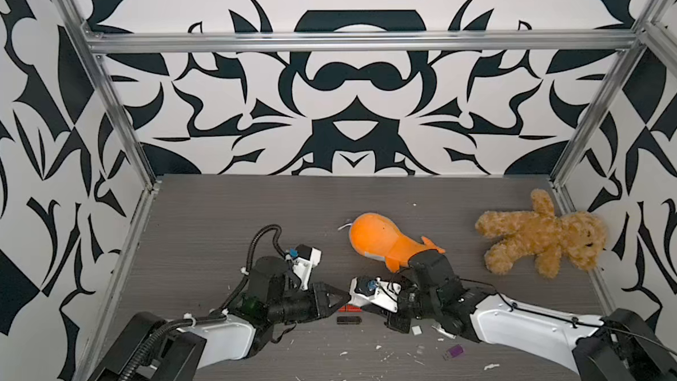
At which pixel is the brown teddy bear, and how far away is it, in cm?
(577, 238), 100.0 cm
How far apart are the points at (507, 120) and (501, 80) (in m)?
0.13
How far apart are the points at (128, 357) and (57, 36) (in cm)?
74.0
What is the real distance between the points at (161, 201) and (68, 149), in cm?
32.3
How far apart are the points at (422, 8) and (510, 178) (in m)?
0.58
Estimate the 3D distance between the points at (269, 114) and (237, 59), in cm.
16.7
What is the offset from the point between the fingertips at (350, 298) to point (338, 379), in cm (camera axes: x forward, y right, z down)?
0.3, -2.3, 16.5
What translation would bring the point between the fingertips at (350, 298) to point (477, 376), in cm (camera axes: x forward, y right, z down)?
0.5, 25.7, 16.0
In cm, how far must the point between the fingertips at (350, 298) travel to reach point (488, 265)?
35.1
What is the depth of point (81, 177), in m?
0.96
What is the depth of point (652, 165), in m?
0.91
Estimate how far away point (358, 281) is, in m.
0.77
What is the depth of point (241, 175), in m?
1.24
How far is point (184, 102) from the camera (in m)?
1.08
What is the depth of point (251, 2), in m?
0.89
